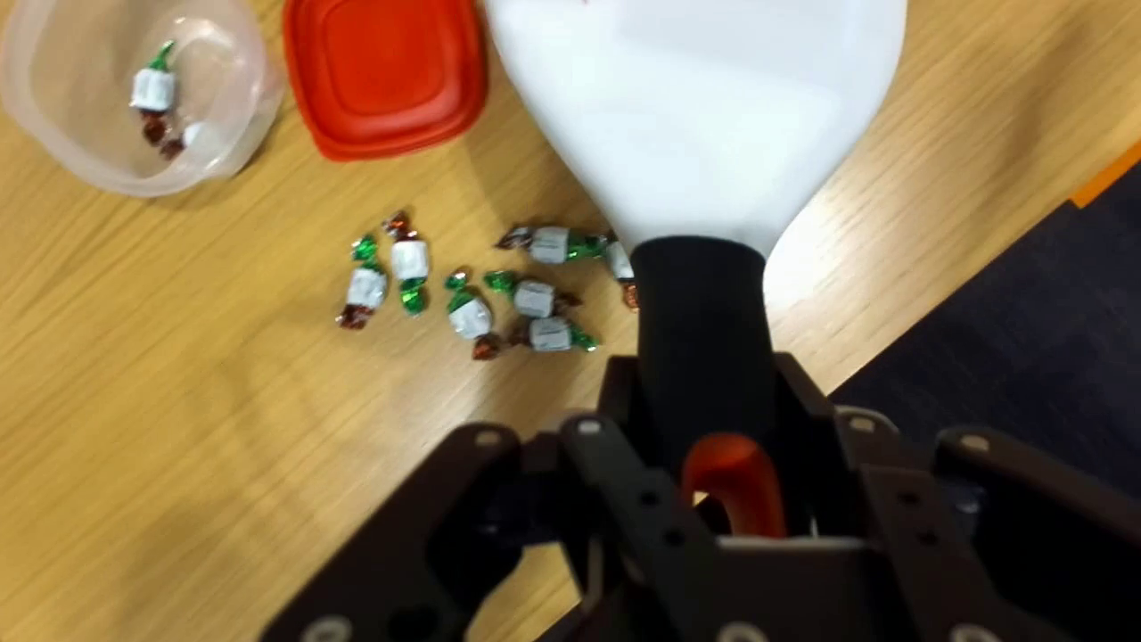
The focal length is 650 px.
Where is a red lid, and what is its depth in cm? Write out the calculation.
Position in the image: (382, 72)
Opposite edges: (290, 81), (488, 81)
Size in pixels = 488 − 290 = 198 px
Physical size ≈ 11.7 cm
Distance = focal length × physical size ÷ size in pixels = 650 × 11.7 ÷ 198 = 38.4 cm
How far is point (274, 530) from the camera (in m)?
0.411
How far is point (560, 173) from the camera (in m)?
0.391
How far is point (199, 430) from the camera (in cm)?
40.9
